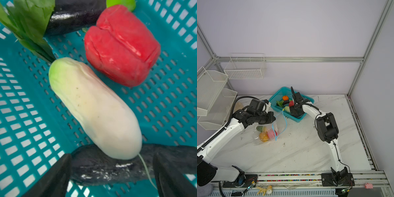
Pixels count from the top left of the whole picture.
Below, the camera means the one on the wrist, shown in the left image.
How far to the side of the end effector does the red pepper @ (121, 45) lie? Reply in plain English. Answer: I'd say 11 mm right.
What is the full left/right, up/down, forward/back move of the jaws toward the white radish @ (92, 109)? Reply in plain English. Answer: 17 mm left, 29 mm up and 28 mm forward.
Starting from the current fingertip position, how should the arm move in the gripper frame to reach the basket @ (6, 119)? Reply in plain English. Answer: You'd move 110 mm left, 13 mm up and 34 mm forward.
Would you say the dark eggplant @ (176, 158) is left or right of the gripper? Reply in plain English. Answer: That's right.
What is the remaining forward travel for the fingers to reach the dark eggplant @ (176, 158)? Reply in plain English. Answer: Around 9 mm forward.
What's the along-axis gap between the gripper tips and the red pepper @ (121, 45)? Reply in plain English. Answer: Approx. 46 mm.
